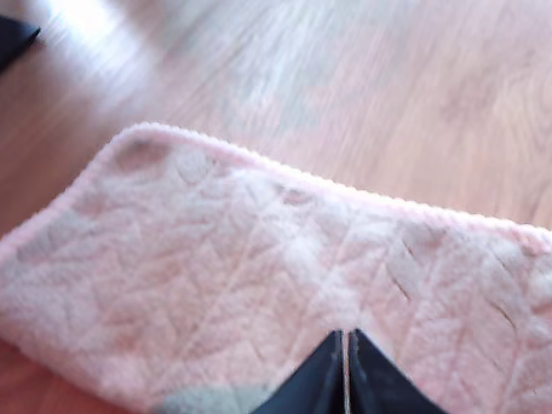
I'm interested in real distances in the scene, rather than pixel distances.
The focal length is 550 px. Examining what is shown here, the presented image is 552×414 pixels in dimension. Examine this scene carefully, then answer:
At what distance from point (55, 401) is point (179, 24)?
10.06 inches

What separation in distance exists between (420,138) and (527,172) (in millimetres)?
58

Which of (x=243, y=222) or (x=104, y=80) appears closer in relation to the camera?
(x=243, y=222)

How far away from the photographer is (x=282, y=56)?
0.35m

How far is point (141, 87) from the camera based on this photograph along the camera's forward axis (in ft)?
1.17

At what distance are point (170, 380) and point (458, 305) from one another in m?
0.12

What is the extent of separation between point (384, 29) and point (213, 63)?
0.11 m

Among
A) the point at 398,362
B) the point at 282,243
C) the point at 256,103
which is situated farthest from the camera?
the point at 256,103

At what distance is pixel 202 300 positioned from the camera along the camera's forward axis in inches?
9.54

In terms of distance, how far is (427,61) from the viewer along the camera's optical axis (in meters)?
0.33

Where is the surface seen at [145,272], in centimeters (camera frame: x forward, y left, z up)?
(25.5, 5.9, -3.0)

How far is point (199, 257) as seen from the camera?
25.6 cm

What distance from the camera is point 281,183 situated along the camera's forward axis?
275mm

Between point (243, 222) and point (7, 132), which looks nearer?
point (243, 222)

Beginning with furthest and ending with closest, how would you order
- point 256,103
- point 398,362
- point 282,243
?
point 256,103, point 282,243, point 398,362

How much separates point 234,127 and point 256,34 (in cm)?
8.4

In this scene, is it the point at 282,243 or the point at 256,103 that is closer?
the point at 282,243

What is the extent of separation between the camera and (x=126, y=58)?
1.231ft

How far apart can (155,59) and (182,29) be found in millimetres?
32

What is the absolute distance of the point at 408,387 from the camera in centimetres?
9.7

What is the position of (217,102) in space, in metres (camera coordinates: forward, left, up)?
(0.337, 0.035, 0.063)

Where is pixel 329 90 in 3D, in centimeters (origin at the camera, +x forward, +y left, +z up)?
(32.7, -3.2, 6.9)

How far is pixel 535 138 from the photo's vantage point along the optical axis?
0.915ft
